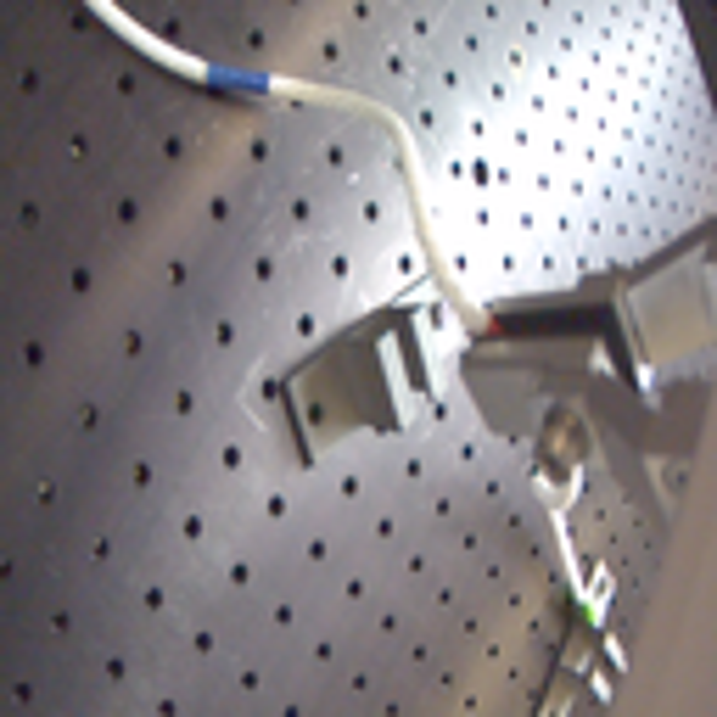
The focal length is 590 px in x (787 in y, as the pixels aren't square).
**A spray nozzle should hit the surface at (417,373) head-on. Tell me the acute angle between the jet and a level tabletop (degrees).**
0°

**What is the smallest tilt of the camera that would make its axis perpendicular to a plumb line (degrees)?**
55°

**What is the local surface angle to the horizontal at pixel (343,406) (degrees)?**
2°

